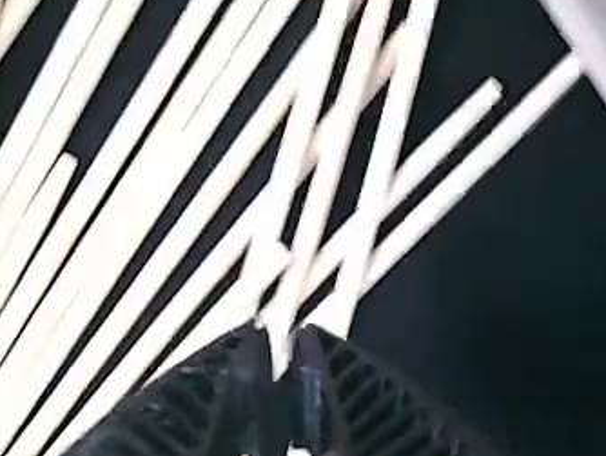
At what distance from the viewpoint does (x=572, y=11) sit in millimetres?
183

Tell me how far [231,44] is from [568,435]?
13.0 centimetres

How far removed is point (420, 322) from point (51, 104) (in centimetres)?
10.0

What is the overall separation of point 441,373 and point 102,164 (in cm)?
9.7

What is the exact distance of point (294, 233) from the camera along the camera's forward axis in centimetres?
19.7

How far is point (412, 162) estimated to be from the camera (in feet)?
0.640

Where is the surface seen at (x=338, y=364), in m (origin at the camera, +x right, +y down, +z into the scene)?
(0.005, 0.021, 0.126)

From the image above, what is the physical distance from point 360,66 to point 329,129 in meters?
0.016

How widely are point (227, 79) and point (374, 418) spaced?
0.099m

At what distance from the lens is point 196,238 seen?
19.6cm

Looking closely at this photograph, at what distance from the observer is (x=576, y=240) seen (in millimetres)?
201

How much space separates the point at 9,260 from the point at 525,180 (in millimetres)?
122

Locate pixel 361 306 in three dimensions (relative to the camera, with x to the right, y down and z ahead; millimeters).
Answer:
(15, 19, 202)

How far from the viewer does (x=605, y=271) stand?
0.666 feet

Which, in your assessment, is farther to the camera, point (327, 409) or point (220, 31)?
point (220, 31)

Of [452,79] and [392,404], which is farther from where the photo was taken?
[452,79]

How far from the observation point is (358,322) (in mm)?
203

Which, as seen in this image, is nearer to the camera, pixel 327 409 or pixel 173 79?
pixel 327 409

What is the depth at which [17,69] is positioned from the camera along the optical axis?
18.7 centimetres

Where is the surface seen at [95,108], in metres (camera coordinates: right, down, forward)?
(-0.047, -0.027, 0.188)

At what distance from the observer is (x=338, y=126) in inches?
7.50
